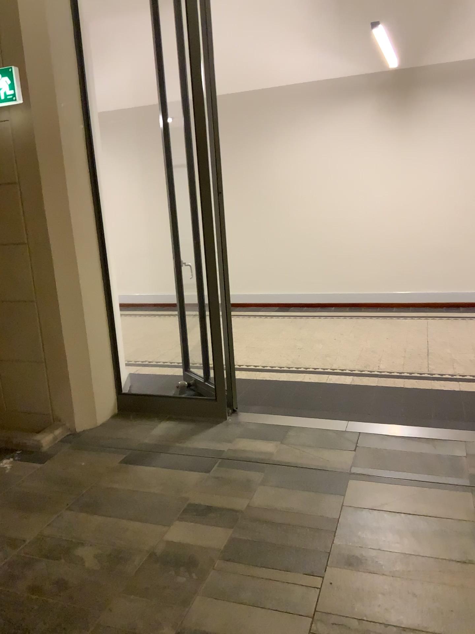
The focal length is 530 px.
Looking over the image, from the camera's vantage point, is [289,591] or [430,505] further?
[430,505]

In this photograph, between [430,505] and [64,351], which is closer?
[430,505]

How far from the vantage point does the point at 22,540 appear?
96.3 inches

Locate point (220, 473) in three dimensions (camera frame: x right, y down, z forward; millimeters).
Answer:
(-91, 911, 2949)

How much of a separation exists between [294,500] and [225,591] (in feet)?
2.29

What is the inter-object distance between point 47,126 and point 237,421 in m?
2.30

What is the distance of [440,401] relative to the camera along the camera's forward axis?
376 centimetres

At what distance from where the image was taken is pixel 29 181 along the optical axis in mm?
3422

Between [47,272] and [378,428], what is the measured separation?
7.81 feet

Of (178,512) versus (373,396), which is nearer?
(178,512)

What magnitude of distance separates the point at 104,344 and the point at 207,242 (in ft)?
3.53

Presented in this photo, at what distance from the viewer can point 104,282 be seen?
149 inches

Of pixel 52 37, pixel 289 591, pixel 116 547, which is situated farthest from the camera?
pixel 52 37

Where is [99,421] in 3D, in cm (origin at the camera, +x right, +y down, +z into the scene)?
(-98, 79, 376)

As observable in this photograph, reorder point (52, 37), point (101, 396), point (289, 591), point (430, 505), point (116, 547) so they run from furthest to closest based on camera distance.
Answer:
point (101, 396)
point (52, 37)
point (430, 505)
point (116, 547)
point (289, 591)

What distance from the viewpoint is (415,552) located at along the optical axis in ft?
7.20

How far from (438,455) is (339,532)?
36.8 inches

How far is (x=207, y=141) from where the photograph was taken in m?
3.41

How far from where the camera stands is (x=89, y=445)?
3416mm

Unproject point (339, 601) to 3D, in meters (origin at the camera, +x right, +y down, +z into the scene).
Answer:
(0.38, 1.08, 1.95)

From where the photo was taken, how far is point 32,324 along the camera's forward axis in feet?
11.9

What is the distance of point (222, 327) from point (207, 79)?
1.61m

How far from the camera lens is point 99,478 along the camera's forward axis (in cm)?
299
